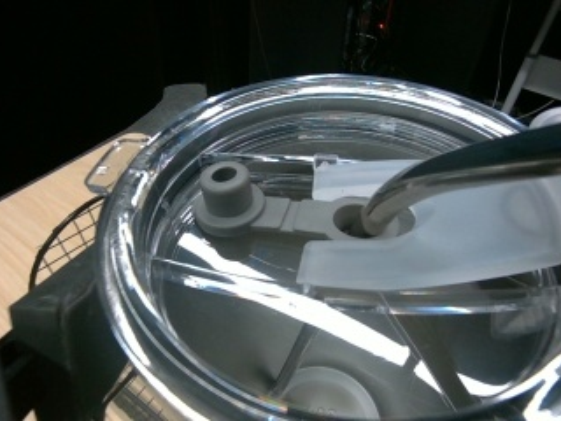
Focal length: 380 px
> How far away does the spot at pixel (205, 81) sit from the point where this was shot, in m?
It's 1.682 m away.
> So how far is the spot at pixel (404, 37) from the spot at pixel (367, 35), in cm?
Straight line: 16.7 cm.
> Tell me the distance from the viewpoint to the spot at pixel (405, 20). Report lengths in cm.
157.7 cm.
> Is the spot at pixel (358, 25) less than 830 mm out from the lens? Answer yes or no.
No.
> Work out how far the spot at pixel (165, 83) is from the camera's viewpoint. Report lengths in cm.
Looks like 168.4 cm.
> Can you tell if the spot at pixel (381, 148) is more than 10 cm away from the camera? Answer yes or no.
Yes.
